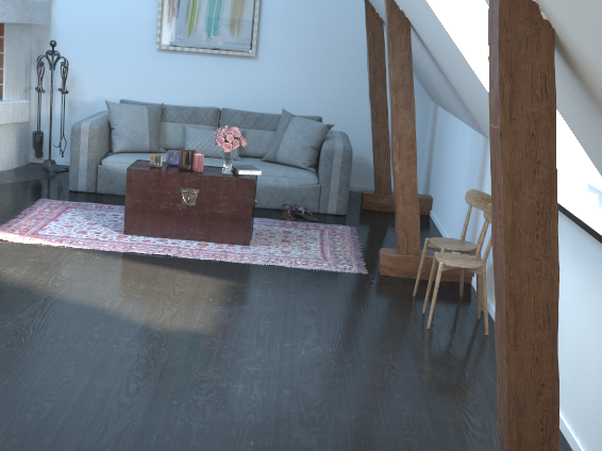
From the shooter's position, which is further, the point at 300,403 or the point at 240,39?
the point at 240,39

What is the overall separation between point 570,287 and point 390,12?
8.14 ft

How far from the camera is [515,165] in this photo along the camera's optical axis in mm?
2571

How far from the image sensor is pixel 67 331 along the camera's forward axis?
4708 mm

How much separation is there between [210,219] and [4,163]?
3051mm

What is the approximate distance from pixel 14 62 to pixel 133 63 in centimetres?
113

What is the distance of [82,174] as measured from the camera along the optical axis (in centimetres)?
807

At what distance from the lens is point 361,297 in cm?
579

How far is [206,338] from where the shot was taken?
4800 millimetres

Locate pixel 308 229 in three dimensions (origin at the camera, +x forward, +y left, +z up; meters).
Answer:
(7.49, -0.06, -0.03)

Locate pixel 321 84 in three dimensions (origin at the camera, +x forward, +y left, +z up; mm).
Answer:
(9178, -198, 1366)

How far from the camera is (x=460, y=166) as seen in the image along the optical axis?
23.8 feet

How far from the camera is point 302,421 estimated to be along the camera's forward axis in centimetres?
393

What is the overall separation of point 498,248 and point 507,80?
48 centimetres

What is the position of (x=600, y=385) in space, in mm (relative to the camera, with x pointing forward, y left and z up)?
(3700, -1153, -618)

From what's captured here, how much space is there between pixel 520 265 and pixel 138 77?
23.2ft

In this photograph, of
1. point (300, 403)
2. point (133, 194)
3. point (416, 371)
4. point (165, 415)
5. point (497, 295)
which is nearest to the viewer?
point (497, 295)

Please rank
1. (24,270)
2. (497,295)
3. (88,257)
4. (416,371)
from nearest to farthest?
1. (497,295)
2. (416,371)
3. (24,270)
4. (88,257)

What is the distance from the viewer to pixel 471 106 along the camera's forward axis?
19.3 feet

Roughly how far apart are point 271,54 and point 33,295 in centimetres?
456

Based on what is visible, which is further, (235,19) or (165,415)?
(235,19)

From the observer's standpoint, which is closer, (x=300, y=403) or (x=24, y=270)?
(x=300, y=403)

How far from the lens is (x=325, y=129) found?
836 cm
